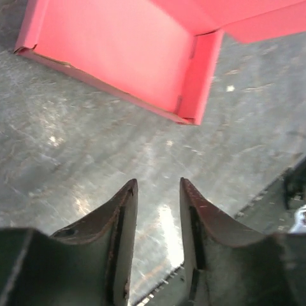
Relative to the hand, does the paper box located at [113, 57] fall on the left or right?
left
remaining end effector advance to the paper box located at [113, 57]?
approx. 78mm
